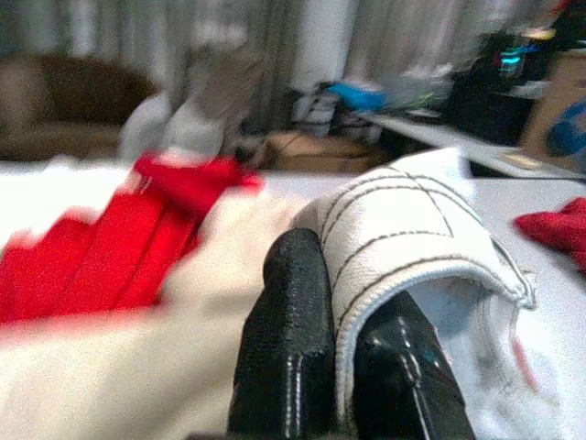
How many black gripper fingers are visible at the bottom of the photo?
Two
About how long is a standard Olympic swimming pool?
50 metres
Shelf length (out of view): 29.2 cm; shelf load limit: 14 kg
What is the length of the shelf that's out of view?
29.2 cm
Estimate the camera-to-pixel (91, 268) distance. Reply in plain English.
The depth is 11.3 inches.
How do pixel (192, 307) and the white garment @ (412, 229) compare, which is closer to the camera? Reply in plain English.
The white garment @ (412, 229) is nearer.
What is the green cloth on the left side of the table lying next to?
The cloth on the left is red, not green; it lies next to cream-coloured fabric.
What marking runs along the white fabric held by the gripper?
It has dark, curving lines of stitching running along it.
